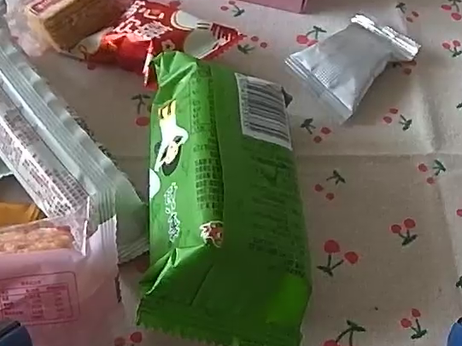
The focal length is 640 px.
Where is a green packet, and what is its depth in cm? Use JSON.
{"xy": [230, 200], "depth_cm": 20.0}
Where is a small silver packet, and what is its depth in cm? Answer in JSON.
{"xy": [349, 64], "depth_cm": 28.3}
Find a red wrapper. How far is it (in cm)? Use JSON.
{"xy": [167, 31], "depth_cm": 27.6}
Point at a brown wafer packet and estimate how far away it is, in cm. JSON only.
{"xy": [67, 4], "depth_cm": 28.1}
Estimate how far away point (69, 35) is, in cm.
28.8
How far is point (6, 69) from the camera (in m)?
0.244
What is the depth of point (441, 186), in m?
0.264
